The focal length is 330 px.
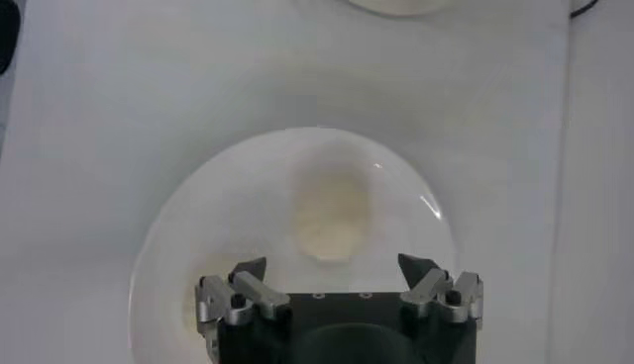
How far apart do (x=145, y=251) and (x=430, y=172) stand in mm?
293

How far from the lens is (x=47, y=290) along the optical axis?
25.6 cm

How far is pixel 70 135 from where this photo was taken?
0.866ft

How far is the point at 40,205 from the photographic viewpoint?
0.840ft

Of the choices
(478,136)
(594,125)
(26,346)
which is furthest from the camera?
(594,125)

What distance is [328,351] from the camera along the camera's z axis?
0.125 metres

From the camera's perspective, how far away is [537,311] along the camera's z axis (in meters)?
0.413

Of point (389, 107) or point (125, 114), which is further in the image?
point (389, 107)

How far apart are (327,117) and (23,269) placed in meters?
0.286

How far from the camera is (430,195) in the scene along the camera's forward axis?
0.334 m

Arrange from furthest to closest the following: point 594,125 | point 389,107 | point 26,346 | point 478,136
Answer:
point 594,125 → point 478,136 → point 389,107 → point 26,346

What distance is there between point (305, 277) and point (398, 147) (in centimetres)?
16.9

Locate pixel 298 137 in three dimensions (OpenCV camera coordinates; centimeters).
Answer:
(-1.9, -4.5, 29.7)

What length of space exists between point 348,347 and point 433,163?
284 mm

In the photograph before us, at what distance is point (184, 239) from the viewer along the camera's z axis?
274 mm

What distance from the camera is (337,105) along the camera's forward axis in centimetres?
33.6

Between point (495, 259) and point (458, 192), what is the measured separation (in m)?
0.098

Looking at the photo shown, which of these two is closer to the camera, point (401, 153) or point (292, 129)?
point (292, 129)

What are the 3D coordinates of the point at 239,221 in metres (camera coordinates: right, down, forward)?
(-0.073, 0.030, 0.296)

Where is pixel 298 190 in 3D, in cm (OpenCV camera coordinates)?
(-2.0, 0.2, 31.3)

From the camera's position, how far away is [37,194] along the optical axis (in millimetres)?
256

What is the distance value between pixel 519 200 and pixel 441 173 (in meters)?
0.121

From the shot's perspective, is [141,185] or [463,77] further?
[463,77]
